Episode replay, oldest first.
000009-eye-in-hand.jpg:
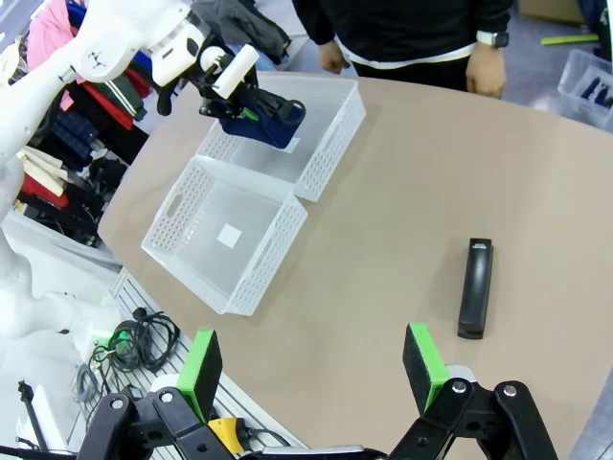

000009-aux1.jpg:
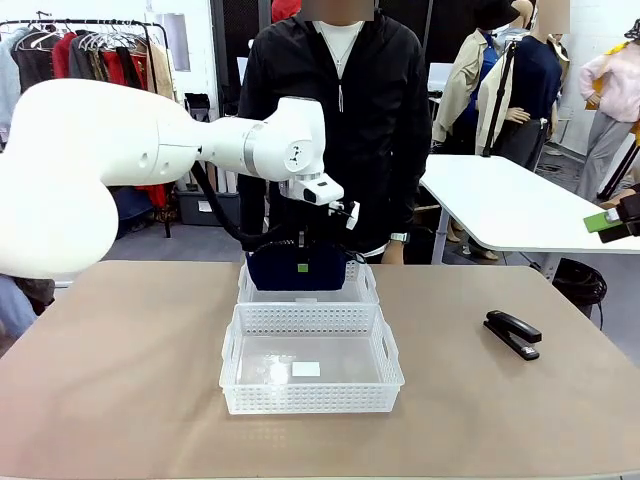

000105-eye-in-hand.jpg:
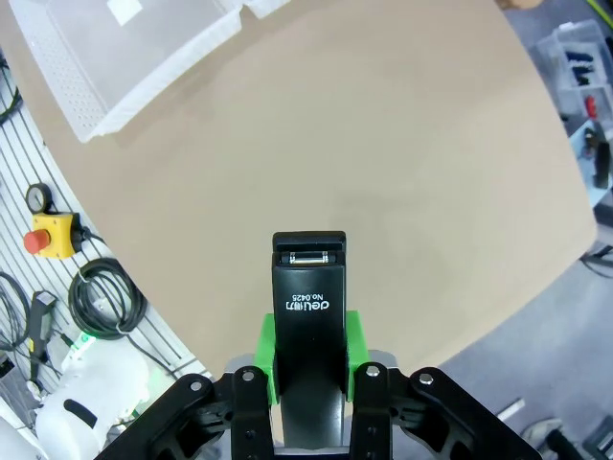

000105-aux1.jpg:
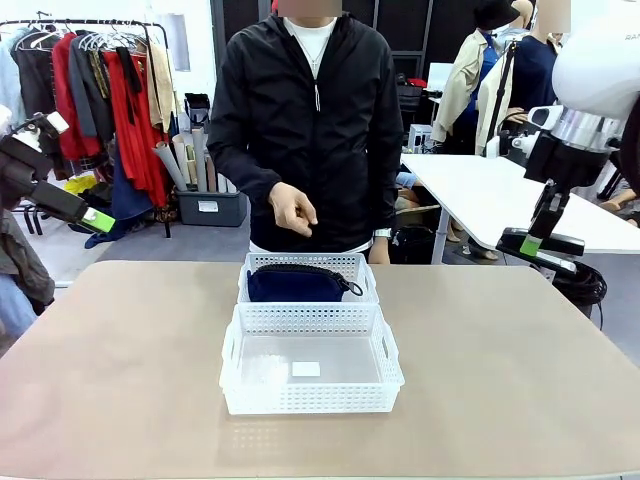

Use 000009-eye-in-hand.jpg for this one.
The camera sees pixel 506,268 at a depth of 38.6 cm.
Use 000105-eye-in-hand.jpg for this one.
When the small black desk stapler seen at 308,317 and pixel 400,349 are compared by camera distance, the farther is pixel 400,349.
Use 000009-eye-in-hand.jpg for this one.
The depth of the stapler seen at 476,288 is 36.2 cm.
